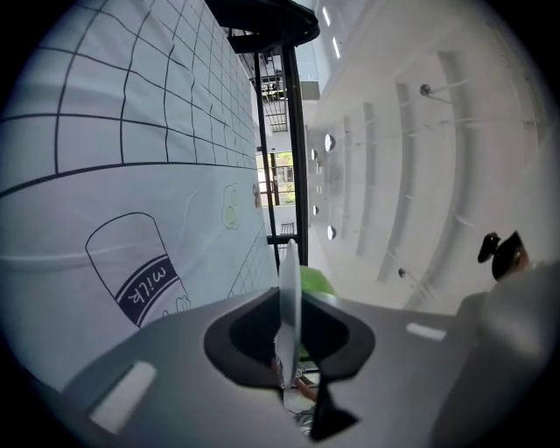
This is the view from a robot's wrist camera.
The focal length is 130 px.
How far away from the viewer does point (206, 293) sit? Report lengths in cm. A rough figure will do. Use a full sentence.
The estimated depth of point (206, 293) from the camera is 21 cm.

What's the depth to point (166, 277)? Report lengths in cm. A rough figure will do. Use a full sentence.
From the viewpoint of this photo, point (166, 277) is 13 cm away.

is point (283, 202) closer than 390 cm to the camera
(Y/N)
N

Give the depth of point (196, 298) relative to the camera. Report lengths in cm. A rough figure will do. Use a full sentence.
Measured from the camera, point (196, 298) is 18 cm away.

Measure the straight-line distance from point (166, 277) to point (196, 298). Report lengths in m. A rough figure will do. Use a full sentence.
The actual distance between point (166, 277) and point (196, 298) is close to 0.07 m.

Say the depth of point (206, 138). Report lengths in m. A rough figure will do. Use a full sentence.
Relative to the camera, point (206, 138) sits at a depth of 0.23 m.

